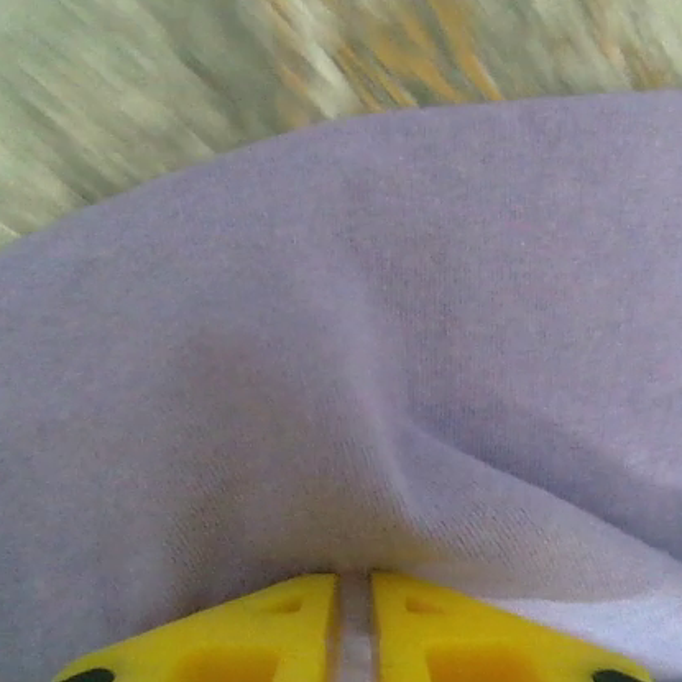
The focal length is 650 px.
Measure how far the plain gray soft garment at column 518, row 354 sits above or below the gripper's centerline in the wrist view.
up by 34 mm
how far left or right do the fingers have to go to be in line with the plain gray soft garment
right by 23 mm
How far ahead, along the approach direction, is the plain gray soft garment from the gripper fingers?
13 mm
